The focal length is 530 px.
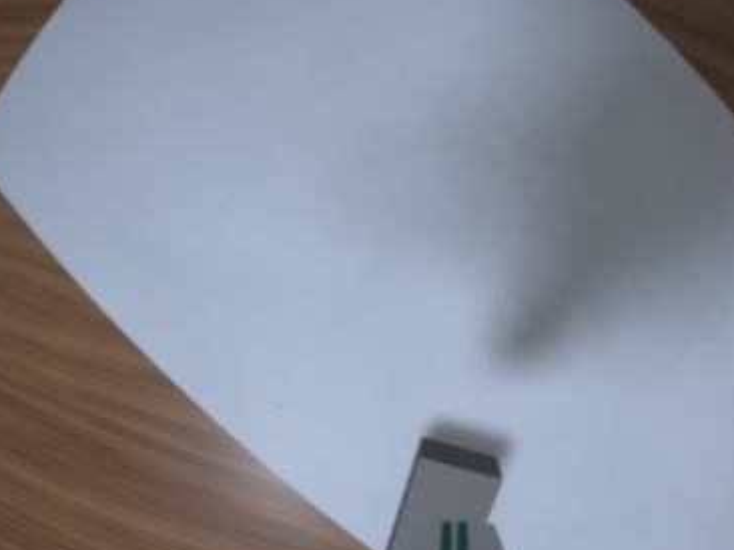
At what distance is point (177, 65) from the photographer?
0.176m

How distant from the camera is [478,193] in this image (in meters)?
0.166

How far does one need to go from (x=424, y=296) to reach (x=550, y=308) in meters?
0.042

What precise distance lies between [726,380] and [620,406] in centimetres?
4.4

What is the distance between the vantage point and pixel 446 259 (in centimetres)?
16.9

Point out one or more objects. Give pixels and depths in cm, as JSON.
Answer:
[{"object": "block", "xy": [440, 496], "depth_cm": 15.5}]

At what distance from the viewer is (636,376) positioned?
16.3 centimetres

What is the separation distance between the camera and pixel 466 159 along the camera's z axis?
0.546 feet

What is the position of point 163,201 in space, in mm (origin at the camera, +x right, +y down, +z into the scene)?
(-72, -27, 179)

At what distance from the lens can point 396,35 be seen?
167 mm

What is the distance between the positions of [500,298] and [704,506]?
0.392 feet

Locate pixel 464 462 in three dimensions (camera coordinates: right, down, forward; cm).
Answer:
(3.0, 5.9, 15.9)

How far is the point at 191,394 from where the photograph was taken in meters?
0.183

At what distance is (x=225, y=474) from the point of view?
185 mm
